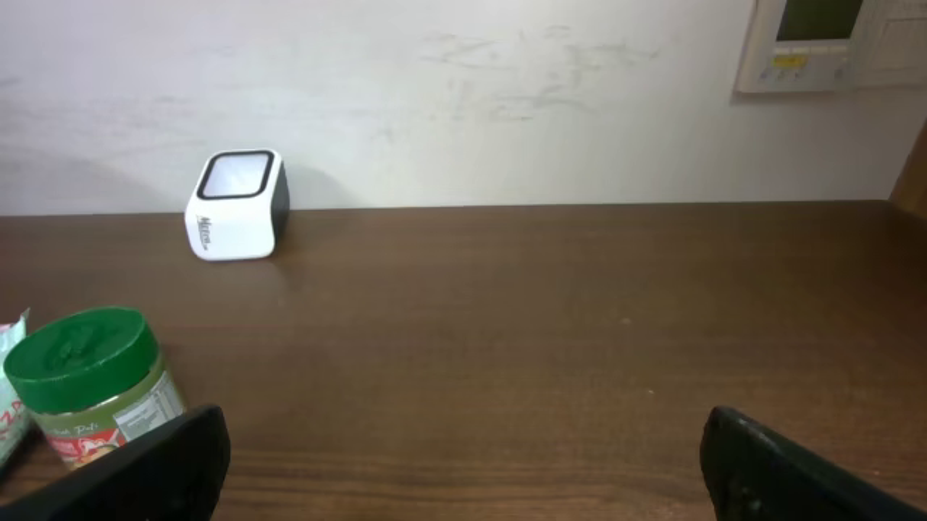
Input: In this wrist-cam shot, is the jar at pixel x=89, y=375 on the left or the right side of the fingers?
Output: Should be left.
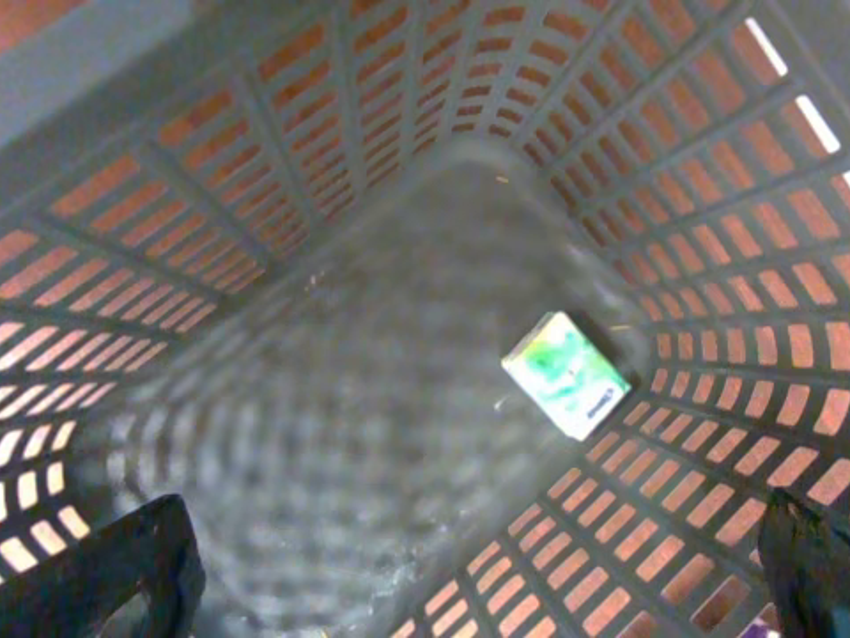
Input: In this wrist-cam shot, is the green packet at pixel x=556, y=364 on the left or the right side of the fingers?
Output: Should be right.
